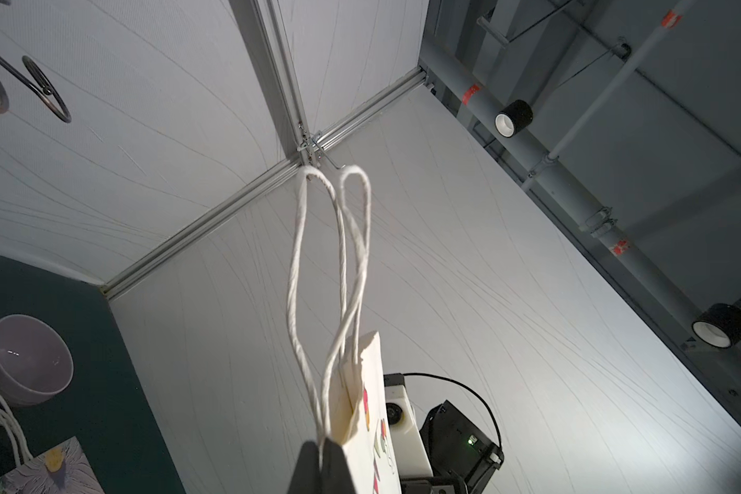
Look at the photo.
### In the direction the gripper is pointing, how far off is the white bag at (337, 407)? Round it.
2 centimetres.

